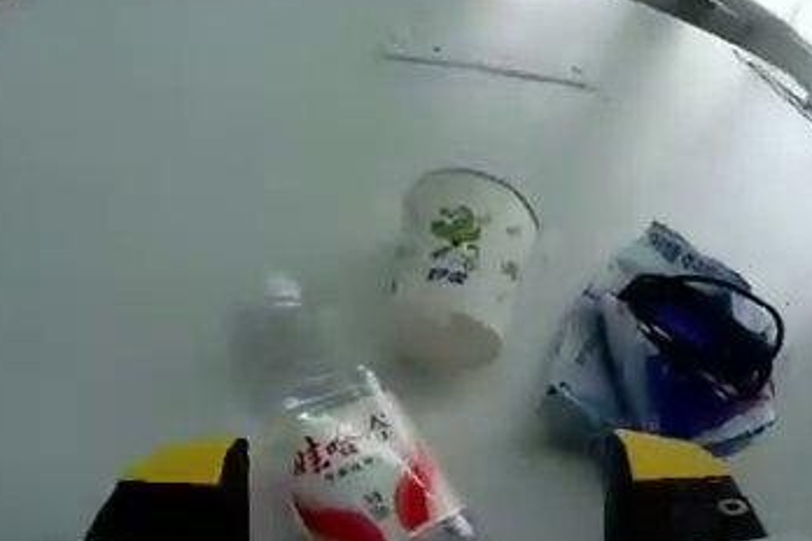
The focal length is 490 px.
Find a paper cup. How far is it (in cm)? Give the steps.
Location: (467, 243)
Edge pixels: (447, 366), (478, 172)
Size in the image = sqrt((478 - 447)^2 + (366 - 172)^2) = 196 px
Real size: about 9.5 cm
Distance from the camera = focal length * real size / size in the image = 490 * 9.5 / 196 = 23.8 cm
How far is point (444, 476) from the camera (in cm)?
19.4
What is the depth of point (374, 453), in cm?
14.1
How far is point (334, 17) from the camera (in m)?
0.489
